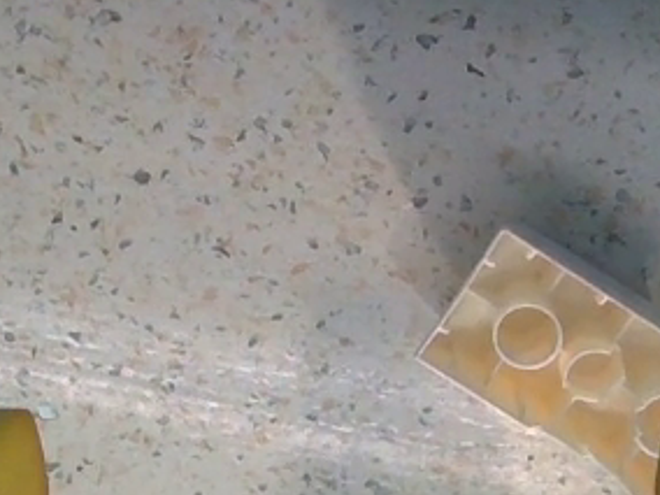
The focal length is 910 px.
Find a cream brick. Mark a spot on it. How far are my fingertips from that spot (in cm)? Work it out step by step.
Where the fingertips would meet: pixel (349, 456), depth ~ 9.3 cm
Cream brick: pixel (589, 366), depth ~ 17.5 cm
Ahead = object depth - fingertip depth = 17.5 - 9.3 = 8.2 cm
Right of the fingertips ~ 4.7 cm
Down from the fingertips ~ 1.3 cm
Total distance = sqrt(ahead**2 + right**2 + down**2) = sqrt(8.2**2 + 4.7**2 + 1.3**2) = 9.5 cm
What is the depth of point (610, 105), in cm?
19.1
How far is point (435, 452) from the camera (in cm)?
20.4
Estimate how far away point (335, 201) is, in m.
0.201
